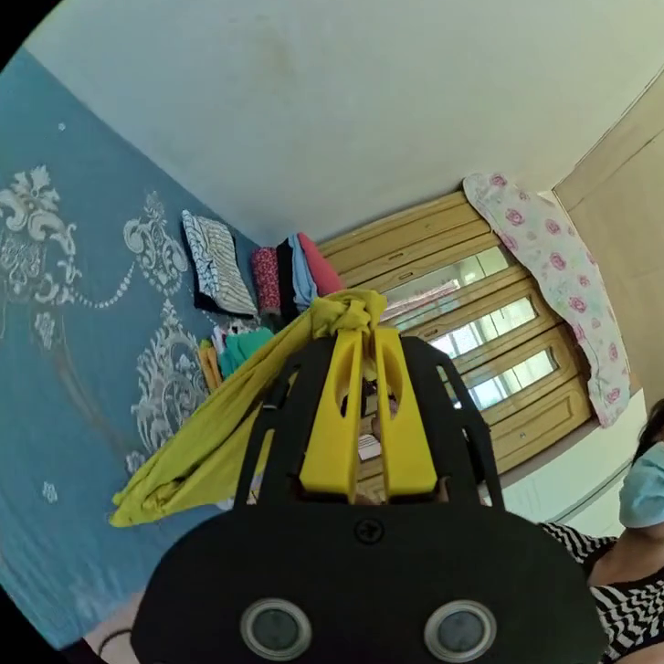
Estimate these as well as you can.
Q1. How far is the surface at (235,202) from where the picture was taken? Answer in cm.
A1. Around 119.0 centimetres.

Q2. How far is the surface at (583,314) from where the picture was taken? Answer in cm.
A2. Around 133.8 centimetres.

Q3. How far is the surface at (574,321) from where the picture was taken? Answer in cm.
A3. Around 136.5 centimetres.

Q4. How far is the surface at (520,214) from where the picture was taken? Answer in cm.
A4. Around 156.5 centimetres.

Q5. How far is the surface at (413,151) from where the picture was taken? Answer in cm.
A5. Around 124.6 centimetres.

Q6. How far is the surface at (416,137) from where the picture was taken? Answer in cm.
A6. Around 114.1 centimetres.

